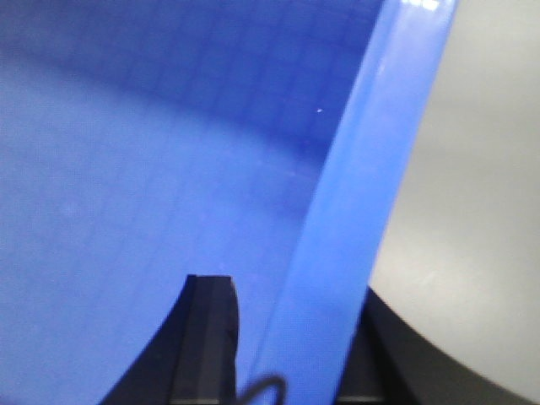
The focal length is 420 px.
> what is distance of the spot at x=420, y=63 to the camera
Maybe 10.8cm.
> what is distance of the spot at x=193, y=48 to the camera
Maybe 27.7cm.
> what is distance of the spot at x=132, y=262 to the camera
Maybe 24.4cm.
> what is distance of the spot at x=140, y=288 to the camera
Maybe 24.1cm.
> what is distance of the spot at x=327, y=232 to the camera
Maybe 9.1cm.
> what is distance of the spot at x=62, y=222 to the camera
Maybe 25.8cm.
